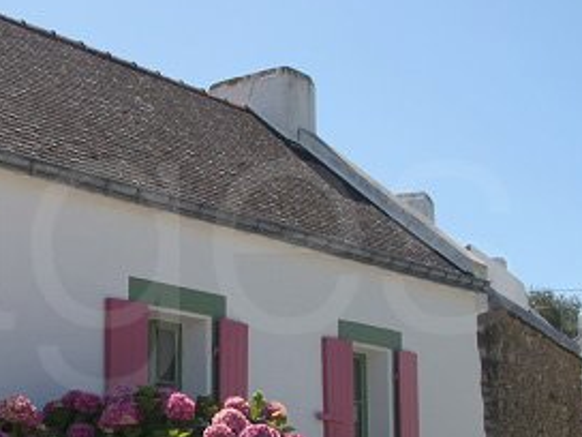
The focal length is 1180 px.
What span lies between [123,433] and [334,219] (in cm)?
524

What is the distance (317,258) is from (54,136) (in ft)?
9.65

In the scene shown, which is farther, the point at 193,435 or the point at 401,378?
the point at 401,378

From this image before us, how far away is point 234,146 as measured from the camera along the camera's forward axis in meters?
12.9

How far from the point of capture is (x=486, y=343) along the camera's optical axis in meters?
13.2

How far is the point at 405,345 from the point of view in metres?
11.9

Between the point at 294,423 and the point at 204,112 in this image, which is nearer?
the point at 294,423

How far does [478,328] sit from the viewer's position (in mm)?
13117

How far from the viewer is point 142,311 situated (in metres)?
8.78

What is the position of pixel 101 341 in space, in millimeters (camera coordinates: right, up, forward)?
(-1380, -896, 8511)

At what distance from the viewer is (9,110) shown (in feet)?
29.9

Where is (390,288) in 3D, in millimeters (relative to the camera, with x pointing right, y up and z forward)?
(982, -695, 11851)

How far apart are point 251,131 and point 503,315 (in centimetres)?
369

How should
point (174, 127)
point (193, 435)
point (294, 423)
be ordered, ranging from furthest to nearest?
point (174, 127)
point (294, 423)
point (193, 435)

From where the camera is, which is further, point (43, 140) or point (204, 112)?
point (204, 112)

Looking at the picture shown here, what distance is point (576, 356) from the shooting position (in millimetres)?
18645

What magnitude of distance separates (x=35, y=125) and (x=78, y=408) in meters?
2.67

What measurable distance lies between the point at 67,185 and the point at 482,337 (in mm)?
6208

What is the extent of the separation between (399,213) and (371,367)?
2763mm

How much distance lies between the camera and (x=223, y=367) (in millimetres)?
9430

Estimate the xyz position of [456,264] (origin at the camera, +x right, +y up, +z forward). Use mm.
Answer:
(1806, -509, 13135)

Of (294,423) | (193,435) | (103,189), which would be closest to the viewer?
(193,435)

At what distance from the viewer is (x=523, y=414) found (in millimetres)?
14630
